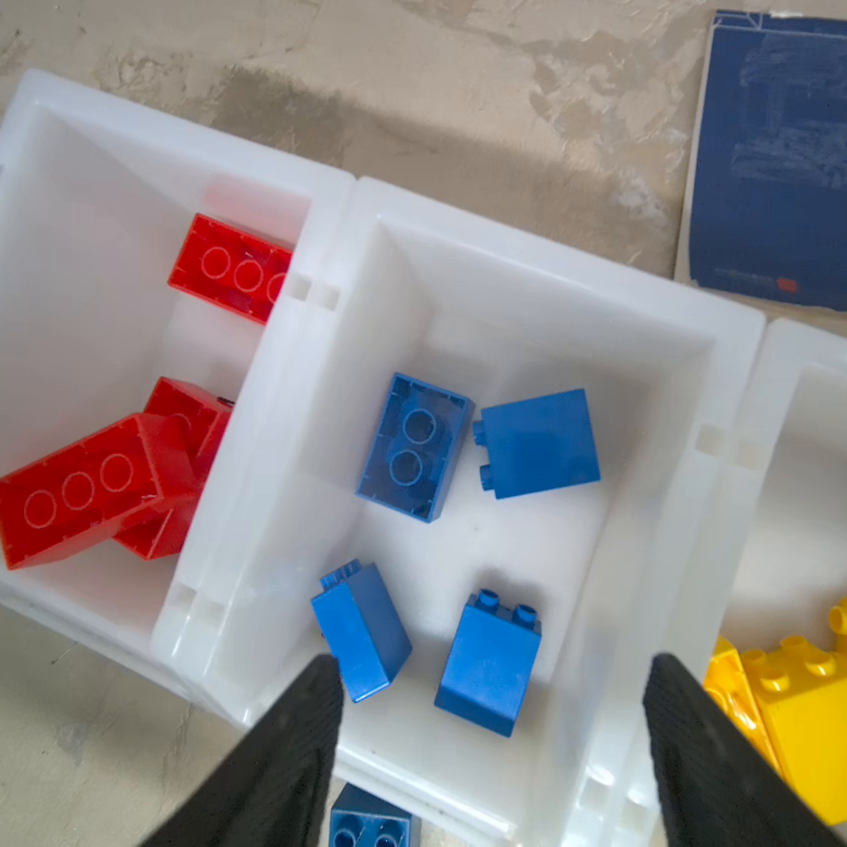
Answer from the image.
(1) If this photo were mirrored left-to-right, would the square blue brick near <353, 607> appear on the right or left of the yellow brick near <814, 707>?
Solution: right
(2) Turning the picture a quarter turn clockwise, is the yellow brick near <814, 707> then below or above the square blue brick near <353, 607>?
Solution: below
